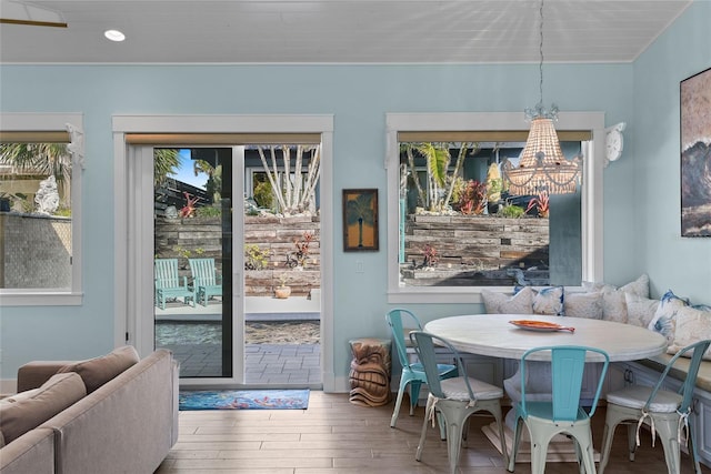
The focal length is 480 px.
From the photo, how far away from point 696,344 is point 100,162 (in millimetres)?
4307

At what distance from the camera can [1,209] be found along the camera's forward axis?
13.6ft

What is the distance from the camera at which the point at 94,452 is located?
181 centimetres

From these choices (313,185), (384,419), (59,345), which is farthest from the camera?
(313,185)

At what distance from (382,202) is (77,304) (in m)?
2.71

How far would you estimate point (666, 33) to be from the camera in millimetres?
3600

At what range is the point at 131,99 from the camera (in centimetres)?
405

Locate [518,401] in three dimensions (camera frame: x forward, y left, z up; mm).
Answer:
(2713, -913, -922)

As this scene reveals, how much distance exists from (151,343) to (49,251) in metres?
1.17

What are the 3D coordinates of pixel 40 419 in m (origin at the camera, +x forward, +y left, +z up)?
(1.73, 1.12, -0.65)

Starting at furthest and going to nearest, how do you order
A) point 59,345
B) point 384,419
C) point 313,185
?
1. point 313,185
2. point 59,345
3. point 384,419

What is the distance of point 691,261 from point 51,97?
16.7 feet

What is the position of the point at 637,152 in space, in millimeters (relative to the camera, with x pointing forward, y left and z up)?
(4012, -2336, 700)

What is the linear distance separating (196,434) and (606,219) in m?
3.60

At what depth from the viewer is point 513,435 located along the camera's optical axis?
8.93 feet

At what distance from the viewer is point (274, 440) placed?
3.07 meters

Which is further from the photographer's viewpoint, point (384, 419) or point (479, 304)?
point (479, 304)

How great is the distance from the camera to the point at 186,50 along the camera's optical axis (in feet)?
12.8

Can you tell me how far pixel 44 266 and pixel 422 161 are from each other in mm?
3384

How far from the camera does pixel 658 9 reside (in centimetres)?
343

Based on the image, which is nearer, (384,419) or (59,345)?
(384,419)

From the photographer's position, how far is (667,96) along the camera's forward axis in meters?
3.58
